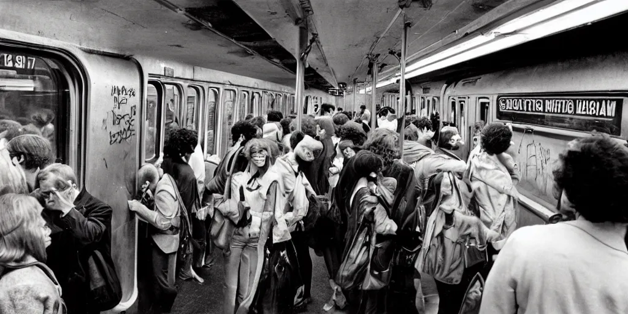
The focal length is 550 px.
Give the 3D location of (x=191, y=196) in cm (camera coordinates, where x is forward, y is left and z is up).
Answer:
(486, 109, -35)

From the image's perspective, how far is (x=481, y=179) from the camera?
3.65 meters

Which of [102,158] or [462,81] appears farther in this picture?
[462,81]

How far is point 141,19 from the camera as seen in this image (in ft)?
12.7

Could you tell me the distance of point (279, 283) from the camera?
4191 millimetres

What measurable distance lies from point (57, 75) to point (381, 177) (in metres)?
2.24

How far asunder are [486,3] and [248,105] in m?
6.45

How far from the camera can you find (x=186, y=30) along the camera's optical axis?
4.57 m

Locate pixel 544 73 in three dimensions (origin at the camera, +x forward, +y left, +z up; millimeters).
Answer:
(4809, -2011, 726)

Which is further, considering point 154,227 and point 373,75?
point 373,75

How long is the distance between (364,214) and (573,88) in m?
1.88

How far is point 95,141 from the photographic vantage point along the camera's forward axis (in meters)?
3.86

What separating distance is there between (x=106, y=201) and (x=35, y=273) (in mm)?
1912

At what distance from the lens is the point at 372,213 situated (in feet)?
12.5

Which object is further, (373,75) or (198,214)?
(373,75)

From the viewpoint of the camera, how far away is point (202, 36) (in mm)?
4965

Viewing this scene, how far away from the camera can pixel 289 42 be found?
22.1 feet

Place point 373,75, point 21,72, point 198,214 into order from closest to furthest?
point 21,72, point 198,214, point 373,75

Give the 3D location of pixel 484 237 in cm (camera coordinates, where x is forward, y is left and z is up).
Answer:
(364, -113, -53)

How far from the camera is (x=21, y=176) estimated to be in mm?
2826

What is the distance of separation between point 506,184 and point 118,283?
2526 mm

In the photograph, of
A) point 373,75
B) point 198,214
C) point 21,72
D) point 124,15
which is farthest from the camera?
point 373,75

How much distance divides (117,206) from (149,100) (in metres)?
1.48
